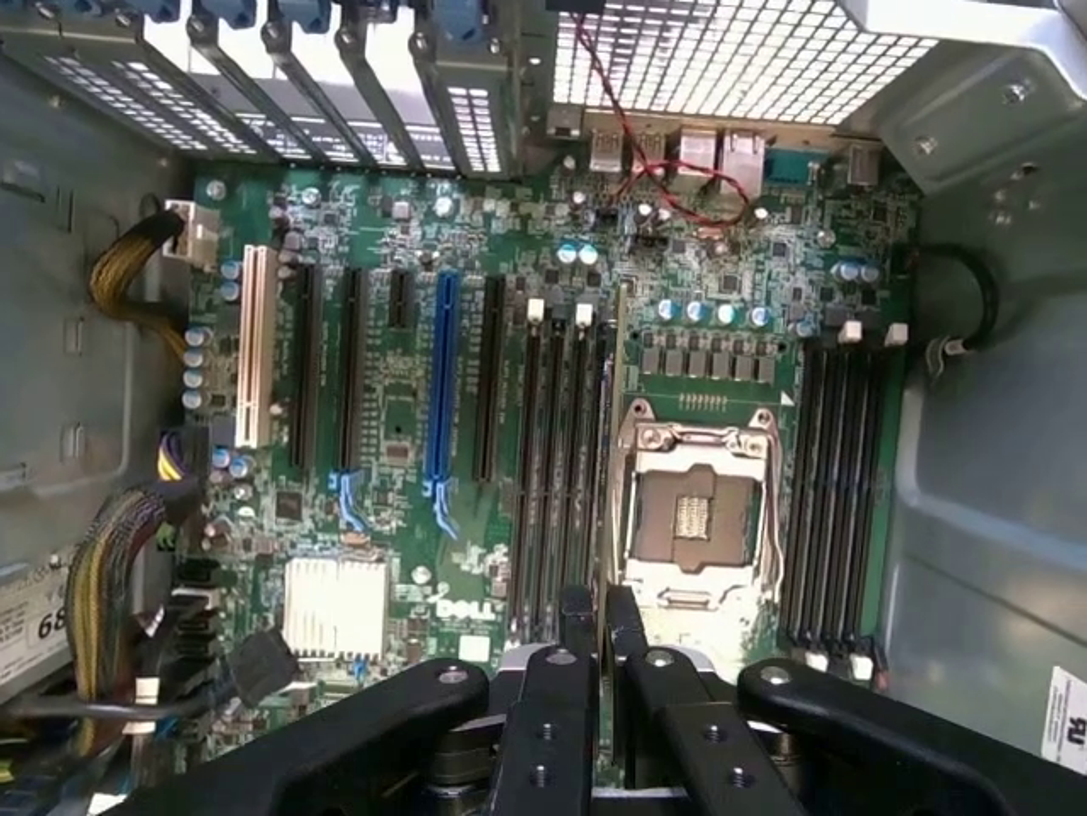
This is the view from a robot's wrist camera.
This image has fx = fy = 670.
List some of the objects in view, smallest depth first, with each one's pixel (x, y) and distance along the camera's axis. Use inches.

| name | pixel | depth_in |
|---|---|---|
| multicolored cable bundle | [97, 612] | 8.6 |
| multicolored cable bundle | [121, 262] | 8.8 |
| black cable | [209, 696] | 9.4 |
| black cable | [56, 759] | 9.6 |
| black cable | [987, 286] | 9.6 |
| multicolored cable bundle | [170, 466] | 10.3 |
| black cable | [155, 651] | 10.6 |
| green computer motherboard | [413, 396] | 11.7 |

